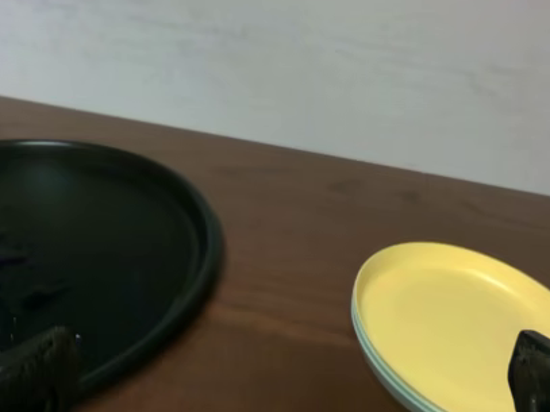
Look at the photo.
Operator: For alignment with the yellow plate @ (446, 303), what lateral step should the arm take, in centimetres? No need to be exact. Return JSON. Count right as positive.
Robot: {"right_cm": 13}
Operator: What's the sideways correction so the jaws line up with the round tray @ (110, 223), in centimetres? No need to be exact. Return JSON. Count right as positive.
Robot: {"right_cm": -17}
